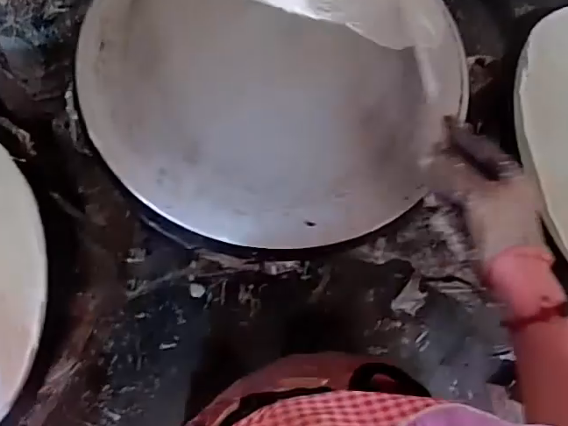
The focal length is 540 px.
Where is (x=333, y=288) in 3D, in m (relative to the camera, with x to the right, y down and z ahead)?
(0.120, 0.180, 1.296)

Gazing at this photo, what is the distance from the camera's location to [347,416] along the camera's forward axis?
0.317 meters

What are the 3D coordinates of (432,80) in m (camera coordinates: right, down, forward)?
(0.141, -0.130, 0.491)

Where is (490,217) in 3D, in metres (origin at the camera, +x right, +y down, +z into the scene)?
(0.165, -0.002, 0.412)

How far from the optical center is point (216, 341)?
4.187ft

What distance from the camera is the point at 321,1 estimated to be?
50.5 cm

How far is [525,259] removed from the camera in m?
0.397

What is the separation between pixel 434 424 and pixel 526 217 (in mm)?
226

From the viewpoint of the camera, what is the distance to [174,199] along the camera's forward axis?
1.579ft

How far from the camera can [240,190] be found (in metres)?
0.485

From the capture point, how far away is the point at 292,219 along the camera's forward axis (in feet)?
1.604

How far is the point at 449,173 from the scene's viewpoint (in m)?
0.433

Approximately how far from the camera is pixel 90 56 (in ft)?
1.605
